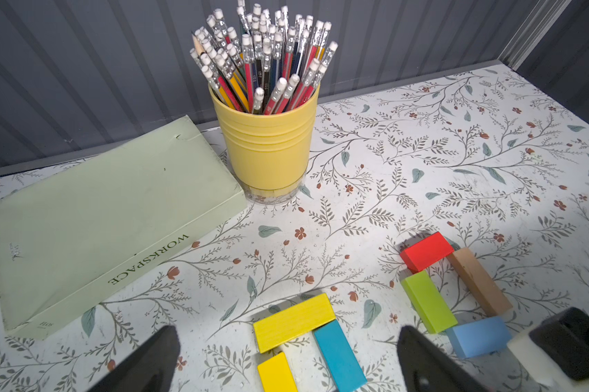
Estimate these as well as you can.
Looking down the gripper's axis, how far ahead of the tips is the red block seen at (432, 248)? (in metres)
0.182

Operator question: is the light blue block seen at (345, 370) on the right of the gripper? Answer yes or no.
yes

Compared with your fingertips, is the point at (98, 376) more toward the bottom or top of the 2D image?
bottom

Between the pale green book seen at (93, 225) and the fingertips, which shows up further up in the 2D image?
the pale green book seen at (93, 225)

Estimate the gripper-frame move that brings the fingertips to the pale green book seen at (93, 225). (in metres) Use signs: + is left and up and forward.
(0.236, -0.061, 0.179)

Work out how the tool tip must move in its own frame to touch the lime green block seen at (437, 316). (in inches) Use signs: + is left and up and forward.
(-6.7, -5.3, 4.6)

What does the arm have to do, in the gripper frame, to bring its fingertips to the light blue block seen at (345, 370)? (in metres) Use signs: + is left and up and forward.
(-0.060, -0.158, 0.076)

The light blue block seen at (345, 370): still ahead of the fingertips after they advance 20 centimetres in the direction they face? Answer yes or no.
no

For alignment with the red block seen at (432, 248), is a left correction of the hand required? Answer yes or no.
no

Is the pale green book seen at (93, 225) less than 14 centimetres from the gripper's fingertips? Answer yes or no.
no

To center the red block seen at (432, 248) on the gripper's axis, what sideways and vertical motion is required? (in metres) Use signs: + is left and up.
(-0.190, -0.095)

